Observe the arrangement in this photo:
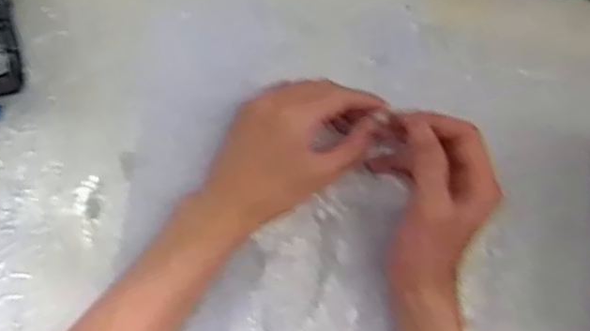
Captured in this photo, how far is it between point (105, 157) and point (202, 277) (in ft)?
0.360

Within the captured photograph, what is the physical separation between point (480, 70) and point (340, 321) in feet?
0.721

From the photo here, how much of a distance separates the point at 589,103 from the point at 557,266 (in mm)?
122

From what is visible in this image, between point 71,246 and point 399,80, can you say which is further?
point 399,80

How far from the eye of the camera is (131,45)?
1.644 feet

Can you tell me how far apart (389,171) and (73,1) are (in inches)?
10.21

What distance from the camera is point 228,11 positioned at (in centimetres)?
51.8

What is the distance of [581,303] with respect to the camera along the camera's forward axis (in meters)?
0.546

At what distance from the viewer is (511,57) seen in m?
0.577

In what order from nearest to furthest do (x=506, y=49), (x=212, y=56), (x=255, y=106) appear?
(x=255, y=106), (x=212, y=56), (x=506, y=49)

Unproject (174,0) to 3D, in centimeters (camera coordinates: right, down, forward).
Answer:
(-8.9, -12.3, 51.1)

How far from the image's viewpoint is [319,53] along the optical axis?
0.531 metres

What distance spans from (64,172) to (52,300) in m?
0.089

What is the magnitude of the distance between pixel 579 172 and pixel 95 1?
14.63 inches

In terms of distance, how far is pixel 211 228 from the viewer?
1.502ft

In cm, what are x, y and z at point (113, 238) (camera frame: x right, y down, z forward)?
(-12.6, 5.1, 47.4)

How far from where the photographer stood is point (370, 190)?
20.88 inches

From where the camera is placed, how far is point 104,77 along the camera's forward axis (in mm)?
492

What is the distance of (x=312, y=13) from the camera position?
1.734 feet

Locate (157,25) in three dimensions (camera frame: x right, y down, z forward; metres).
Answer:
(-0.102, -0.104, 0.508)

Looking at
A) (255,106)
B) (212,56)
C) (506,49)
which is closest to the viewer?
(255,106)

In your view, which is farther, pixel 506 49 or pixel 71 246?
pixel 506 49

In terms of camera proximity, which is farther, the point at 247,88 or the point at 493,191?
the point at 247,88
